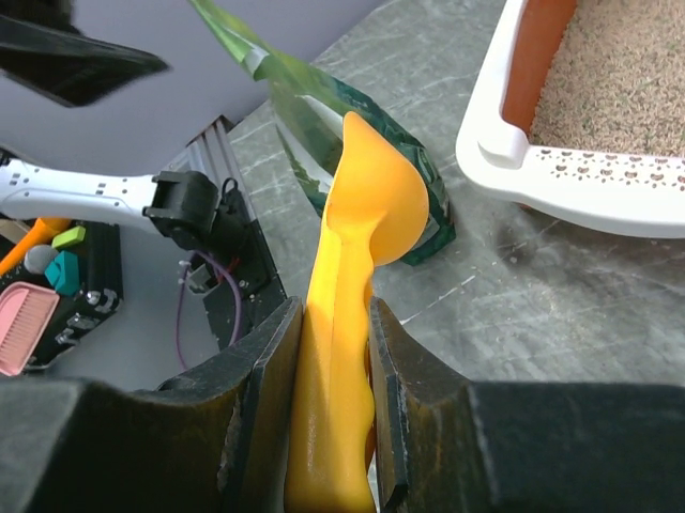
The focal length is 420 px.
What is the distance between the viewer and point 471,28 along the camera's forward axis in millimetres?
587

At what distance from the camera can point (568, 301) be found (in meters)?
0.394

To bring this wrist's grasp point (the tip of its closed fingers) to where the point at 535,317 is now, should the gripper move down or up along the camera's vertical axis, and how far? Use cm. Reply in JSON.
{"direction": "down", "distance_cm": 4.3}

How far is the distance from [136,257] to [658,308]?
75.9cm

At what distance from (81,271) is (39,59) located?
20.92 inches

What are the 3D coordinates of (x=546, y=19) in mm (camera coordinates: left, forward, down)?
(-211, 449, -253)

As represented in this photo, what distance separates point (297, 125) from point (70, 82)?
0.158m

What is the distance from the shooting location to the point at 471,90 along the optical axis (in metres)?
0.545

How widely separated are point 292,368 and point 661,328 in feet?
1.203

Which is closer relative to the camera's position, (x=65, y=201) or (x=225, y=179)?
(x=65, y=201)

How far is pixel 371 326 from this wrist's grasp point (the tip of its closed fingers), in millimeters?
34

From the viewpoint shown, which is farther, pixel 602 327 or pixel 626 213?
pixel 602 327

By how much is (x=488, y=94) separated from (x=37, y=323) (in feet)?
2.503

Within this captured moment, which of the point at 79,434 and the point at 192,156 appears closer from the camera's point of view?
the point at 79,434

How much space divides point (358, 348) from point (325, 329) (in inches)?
0.47

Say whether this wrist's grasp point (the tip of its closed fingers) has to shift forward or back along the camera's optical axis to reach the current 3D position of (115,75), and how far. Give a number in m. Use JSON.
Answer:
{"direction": "forward", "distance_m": 0.141}

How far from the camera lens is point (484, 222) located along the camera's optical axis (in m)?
0.465

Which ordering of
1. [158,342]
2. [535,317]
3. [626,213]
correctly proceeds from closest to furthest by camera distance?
1. [626,213]
2. [535,317]
3. [158,342]

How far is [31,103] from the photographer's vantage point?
0.661 meters

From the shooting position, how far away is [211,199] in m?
0.542

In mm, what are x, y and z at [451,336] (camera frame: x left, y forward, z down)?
(-104, 434, 85)

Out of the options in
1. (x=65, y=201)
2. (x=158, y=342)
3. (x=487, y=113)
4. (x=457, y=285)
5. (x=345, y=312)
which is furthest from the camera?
(x=158, y=342)

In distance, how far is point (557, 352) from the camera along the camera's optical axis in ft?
1.253

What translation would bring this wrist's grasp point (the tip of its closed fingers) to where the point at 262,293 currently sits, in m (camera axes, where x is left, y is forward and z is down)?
(0.115, 0.430, 0.035)

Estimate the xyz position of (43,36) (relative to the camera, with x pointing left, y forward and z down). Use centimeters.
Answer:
(18.5, 25.1, -13.1)

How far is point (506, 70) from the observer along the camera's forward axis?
356mm

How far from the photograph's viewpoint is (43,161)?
0.738m
